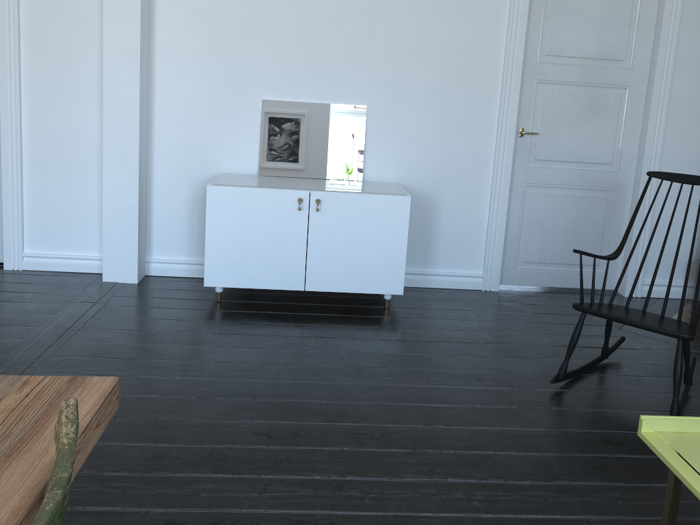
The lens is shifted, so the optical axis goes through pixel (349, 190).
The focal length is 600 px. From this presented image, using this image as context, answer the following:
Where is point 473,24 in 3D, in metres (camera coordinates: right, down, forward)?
(0.82, -1.11, 4.00)

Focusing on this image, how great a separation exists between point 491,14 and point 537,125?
0.83m

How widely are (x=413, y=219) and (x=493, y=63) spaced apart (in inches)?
46.4

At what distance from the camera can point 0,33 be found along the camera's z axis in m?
3.80

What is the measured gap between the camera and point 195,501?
1894 mm

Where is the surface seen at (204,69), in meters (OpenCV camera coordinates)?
(-0.95, -0.79, 3.94)

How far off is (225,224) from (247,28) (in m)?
1.31

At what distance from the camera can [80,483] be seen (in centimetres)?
194

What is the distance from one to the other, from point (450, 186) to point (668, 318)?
1643 mm

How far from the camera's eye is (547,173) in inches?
167

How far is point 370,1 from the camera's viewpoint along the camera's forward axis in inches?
155

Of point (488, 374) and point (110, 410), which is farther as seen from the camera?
point (488, 374)

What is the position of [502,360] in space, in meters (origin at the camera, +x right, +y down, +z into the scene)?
(0.79, 0.88, 3.10)

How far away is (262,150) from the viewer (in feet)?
13.1

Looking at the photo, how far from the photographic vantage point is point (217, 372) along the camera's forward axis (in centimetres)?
276

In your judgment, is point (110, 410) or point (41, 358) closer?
point (110, 410)

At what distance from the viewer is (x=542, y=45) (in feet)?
13.5

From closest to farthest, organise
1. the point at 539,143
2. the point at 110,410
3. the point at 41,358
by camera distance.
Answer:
the point at 110,410 → the point at 41,358 → the point at 539,143

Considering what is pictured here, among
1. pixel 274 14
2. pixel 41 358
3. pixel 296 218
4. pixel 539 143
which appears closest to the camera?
pixel 41 358

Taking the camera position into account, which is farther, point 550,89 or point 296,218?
point 550,89

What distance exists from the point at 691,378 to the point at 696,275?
1553mm

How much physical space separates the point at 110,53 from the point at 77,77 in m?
0.37

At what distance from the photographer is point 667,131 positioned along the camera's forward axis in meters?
4.19
